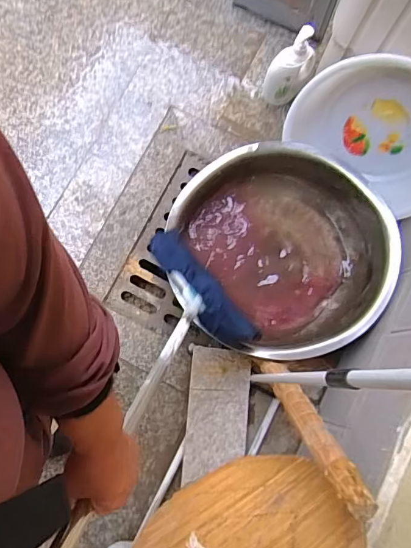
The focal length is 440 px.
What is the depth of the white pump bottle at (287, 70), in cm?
117.6
